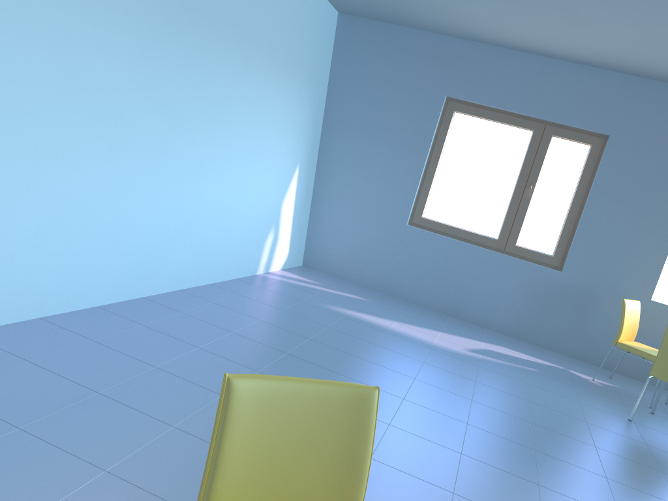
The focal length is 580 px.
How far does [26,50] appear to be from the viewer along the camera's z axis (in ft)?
7.64

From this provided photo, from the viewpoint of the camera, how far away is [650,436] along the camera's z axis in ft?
12.1

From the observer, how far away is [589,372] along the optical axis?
4.90m

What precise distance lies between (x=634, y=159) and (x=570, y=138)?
0.55 metres

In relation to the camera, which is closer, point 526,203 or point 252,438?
point 252,438

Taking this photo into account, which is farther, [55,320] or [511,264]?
[511,264]

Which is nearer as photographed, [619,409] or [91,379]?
[91,379]

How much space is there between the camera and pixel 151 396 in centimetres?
239

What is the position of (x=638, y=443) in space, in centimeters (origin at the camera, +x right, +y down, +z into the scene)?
(183, 116, 348)

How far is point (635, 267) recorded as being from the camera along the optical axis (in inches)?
198

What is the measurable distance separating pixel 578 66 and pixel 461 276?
2.12 metres

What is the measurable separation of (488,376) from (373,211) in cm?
223

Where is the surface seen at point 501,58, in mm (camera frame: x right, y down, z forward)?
(1520, -1739, 5236)

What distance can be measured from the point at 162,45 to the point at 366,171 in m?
2.86

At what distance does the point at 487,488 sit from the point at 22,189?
236cm

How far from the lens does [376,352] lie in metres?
3.79

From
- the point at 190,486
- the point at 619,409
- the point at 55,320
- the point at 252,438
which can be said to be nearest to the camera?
the point at 252,438

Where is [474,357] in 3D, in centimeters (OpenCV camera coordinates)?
(105, 80, 434)

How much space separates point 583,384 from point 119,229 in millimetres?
3548

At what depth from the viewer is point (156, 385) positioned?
2.50 m

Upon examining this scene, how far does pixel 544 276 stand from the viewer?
5263mm

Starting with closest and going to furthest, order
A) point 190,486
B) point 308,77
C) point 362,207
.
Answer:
point 190,486 → point 308,77 → point 362,207

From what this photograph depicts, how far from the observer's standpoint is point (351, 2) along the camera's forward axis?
5.15 metres
